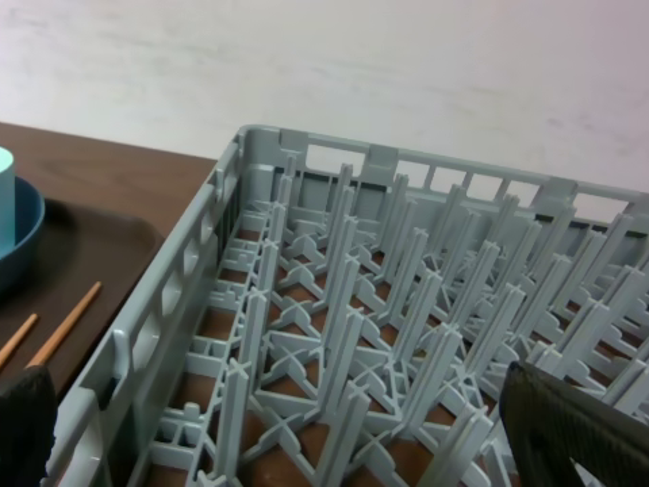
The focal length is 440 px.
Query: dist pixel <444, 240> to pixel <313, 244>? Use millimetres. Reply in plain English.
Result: approx 141 millimeters
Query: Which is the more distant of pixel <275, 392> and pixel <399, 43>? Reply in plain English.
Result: Pixel <399, 43>, it's more distant.
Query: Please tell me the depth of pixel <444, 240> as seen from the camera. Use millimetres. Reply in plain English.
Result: I'd say 467 millimeters.
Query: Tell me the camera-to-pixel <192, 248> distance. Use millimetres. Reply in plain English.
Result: 290 millimeters.
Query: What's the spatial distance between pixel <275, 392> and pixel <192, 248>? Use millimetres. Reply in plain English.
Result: I get 109 millimeters.
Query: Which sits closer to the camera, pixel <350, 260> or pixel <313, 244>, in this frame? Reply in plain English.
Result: pixel <350, 260>
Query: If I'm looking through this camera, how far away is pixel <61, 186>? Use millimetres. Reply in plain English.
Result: Close to 464 millimeters.
